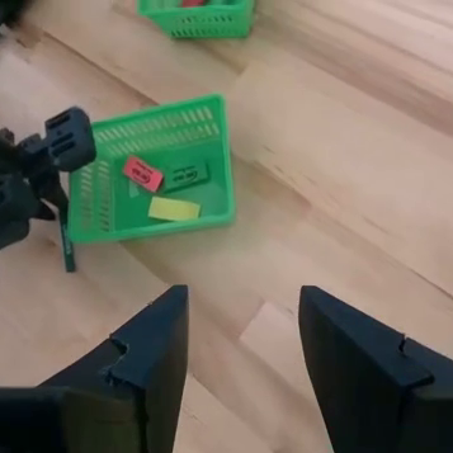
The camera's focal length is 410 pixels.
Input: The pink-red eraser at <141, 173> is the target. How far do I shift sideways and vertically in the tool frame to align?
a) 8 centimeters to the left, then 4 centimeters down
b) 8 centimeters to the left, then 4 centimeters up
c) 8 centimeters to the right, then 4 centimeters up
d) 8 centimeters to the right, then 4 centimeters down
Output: a
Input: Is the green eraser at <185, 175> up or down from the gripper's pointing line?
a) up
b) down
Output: b
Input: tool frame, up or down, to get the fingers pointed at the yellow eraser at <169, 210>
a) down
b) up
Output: a
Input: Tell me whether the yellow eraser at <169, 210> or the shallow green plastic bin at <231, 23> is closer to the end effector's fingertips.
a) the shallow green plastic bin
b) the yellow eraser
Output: b
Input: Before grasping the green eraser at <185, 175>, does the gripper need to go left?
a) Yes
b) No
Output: a
